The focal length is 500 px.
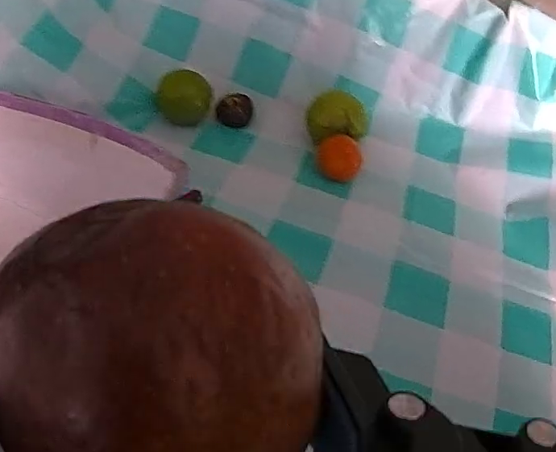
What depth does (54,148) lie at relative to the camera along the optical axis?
0.346 meters

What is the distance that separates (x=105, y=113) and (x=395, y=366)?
1.212 ft

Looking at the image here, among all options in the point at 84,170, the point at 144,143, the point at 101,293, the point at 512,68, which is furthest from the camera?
the point at 512,68

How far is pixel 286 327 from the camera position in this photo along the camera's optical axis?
7.4 centimetres

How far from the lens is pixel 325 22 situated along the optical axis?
52.7 cm

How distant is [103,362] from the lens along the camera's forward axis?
0.060m

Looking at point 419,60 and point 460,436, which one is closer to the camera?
point 460,436

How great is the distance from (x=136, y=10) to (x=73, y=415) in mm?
560

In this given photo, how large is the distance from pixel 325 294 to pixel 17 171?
275mm

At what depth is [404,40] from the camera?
526 mm

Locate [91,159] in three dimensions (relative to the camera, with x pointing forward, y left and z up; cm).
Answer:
(34.0, 13.4, 4.8)

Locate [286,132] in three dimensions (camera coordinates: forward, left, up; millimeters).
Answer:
(538, -11, 101)

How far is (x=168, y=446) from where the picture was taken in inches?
2.45

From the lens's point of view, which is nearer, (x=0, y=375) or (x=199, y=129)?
(x=0, y=375)

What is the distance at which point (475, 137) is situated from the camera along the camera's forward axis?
1.803 feet

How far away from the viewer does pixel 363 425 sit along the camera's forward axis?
0.078 metres

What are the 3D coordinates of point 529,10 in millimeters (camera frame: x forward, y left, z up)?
(487, -307, 233)

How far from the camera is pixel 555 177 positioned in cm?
49.3

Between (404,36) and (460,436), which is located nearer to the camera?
(460,436)

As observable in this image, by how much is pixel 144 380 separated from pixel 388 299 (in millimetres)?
359

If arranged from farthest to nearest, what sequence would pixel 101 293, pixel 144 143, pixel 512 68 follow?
1. pixel 512 68
2. pixel 144 143
3. pixel 101 293

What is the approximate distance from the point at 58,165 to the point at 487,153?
1.484 ft

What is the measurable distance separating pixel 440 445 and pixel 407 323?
0.327 metres
